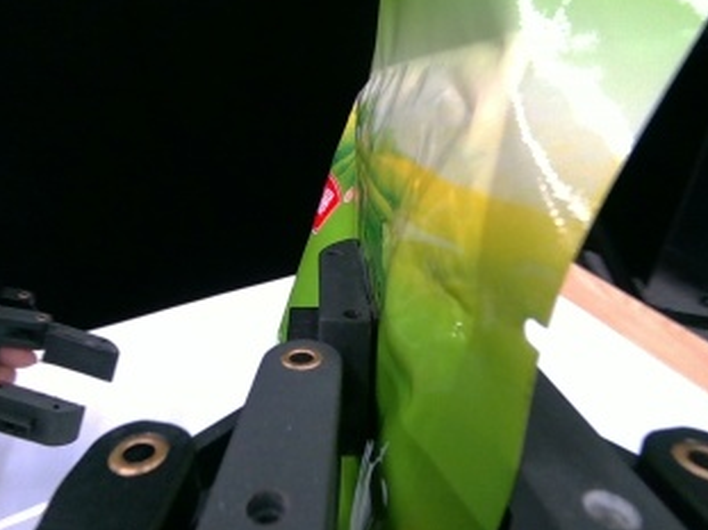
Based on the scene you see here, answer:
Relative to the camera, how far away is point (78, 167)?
34.50 inches

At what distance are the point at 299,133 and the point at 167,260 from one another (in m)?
0.392

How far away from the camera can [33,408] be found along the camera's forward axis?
0.700 ft

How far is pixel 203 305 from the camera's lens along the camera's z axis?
1.500ft

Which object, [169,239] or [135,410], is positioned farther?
[169,239]

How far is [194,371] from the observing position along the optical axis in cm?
38.0

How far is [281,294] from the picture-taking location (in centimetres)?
46.5

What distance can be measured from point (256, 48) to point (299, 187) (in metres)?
0.304

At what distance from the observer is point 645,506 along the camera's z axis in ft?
0.165

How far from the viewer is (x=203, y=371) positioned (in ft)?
1.246

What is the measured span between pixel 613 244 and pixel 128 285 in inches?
48.23

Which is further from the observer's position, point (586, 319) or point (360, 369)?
point (586, 319)

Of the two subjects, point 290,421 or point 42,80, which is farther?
point 42,80

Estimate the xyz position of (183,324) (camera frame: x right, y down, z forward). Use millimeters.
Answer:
(-153, 53, 436)

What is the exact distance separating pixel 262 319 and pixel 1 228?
70.5 centimetres

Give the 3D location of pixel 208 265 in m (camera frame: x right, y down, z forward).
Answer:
(-0.324, 0.000, 1.083)

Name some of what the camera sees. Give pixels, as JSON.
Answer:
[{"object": "green bag", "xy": [460, 276]}]

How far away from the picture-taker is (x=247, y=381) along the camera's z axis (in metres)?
0.369
